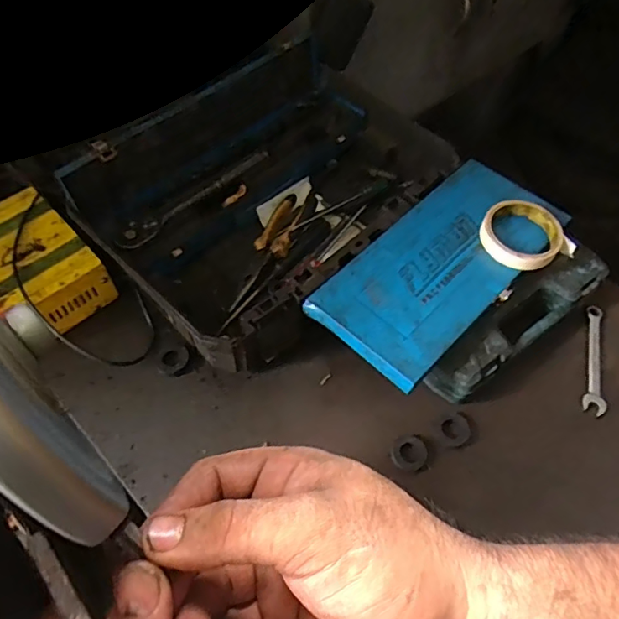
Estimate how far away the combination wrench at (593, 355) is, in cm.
61.9
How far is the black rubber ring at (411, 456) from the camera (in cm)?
54.9
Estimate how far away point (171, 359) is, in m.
0.599
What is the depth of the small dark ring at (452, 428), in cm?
56.4
